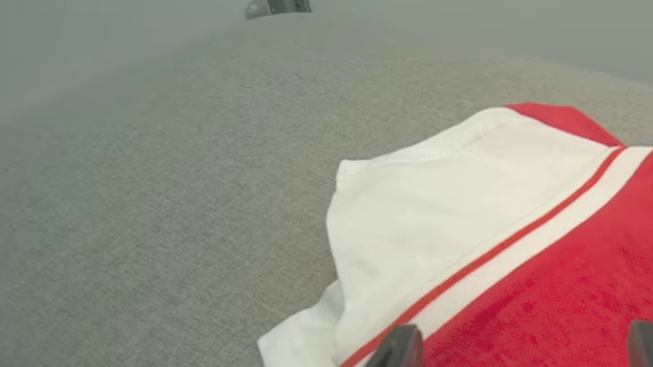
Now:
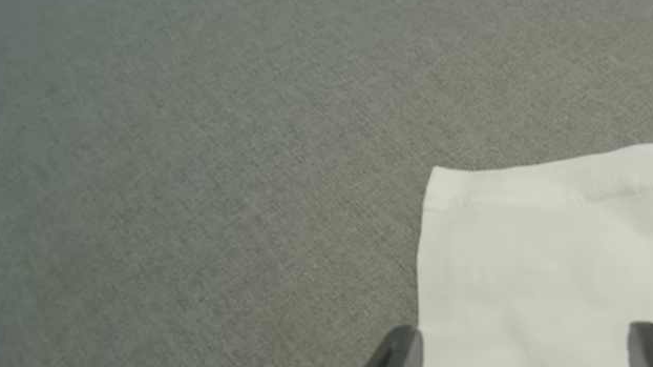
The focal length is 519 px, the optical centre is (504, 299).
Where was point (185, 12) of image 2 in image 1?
[135, 135]
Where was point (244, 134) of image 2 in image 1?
[200, 194]
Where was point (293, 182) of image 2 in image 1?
[245, 213]
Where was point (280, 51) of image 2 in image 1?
[218, 142]
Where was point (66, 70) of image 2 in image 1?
[44, 188]
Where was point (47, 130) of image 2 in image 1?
[36, 227]
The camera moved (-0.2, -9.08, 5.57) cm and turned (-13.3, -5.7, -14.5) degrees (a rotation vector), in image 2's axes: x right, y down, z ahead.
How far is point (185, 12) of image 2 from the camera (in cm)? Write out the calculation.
Same point in image 1: (135, 135)
Lens distortion: too large to triangulate
Depth by eye ≈ 26.5 cm
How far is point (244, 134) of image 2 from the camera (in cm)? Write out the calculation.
Same point in image 1: (200, 194)
Lens distortion: small
Without the rotation = (200, 194) rotated by (13.3, 5.7, 14.5) degrees = (293, -2)
Shift in y = -2 − 134 = -136 px
Pixels from centre = -2 − 299 = -301 px
Depth = (focal length × move down − pixels from centre × move ahead) ÷ shift = (519 × (-9.08) − (-301) × 5.57) ÷ (-136) = (-4712.52 − (-1676.57)) ÷ (-136) = -3035.95 ÷ (-136) = 22.3 cm
